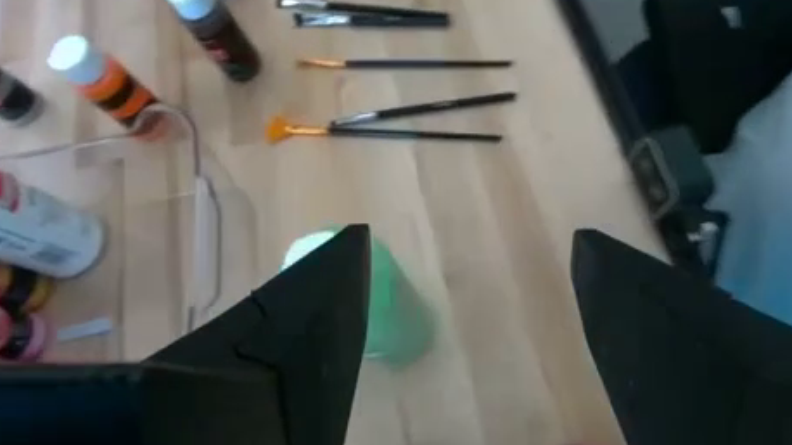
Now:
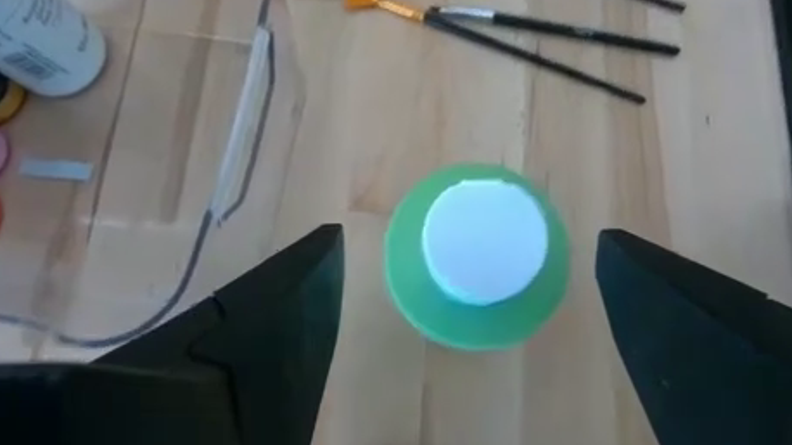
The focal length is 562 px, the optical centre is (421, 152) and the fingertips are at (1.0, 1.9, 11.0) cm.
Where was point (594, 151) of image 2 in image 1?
[474, 186]
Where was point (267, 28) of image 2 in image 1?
[203, 177]
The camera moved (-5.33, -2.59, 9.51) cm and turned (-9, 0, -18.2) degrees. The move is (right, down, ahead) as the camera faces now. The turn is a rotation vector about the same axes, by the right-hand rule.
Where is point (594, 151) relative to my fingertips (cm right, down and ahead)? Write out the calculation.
Match in image 1: (474, 186)
Lens distortion: small
With the camera's turn undone = (474, 186) rotated by (9, 0, 18.2) degrees = (475, 114)
Parallax in x = 475 - 594 = -119 px
Pixels from centre = 475 - 421 = 54 px
Depth = (focal length * move right - pixels from centre * move ahead) / parallax = (562 * (-5.33) - 54 * 9.51) / (-119) = (-2995.46 - 513.54) / (-119) = -3509 / (-119) = 29.5 cm
Right of the camera = (x - centre x) * depth / focal length = (594 - 421) * 29.5 / 562 = 9.1 cm
Down from the camera = (y - centre y) * depth / focal length = (151 - 152) * 29.5 / 562 = -0.1 cm
From the fingertips = (right, down, depth) - fingertips = (9.1, -0.1, 29.5) - (1.0, 1.9, 11.0) = (8.1, -2.0, 18.5) cm
If I closed now, would that point be between the fingertips? no
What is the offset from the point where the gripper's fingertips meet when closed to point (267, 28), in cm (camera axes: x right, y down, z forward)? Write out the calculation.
Match in image 1: (203, 177)
Lens distortion: small
With the camera's turn undone = (203, 177) rotated by (9, 0, 18.2) degrees = (217, 19)
Parallax in x = 217 - 267 = -50 px
Pixels from centre = 217 - 421 = -204 px
Depth = (focal length * move right - pixels from centre * move ahead) / parallax = (562 * (-5.33) - (-204) * 9.51) / (-50) = (-2995.46 - (-1940.04)) / (-50) = -1055.42 / (-50) = 21.1 cm
Right of the camera = (x - centre x) * depth / focal length = (267 - 421) * 21.1 / 562 = -5.8 cm
Down from the camera = (y - centre y) * depth / focal length = (28 - 152) * 21.1 / 562 = -4.7 cm
From the fingertips = (right, down, depth) - fingertips = (-5.8, -4.7, 21.1) - (1.0, 1.9, 11.0) = (-6.8, -6.6, 10.1) cm
If I closed now, would that point be between the fingertips? no
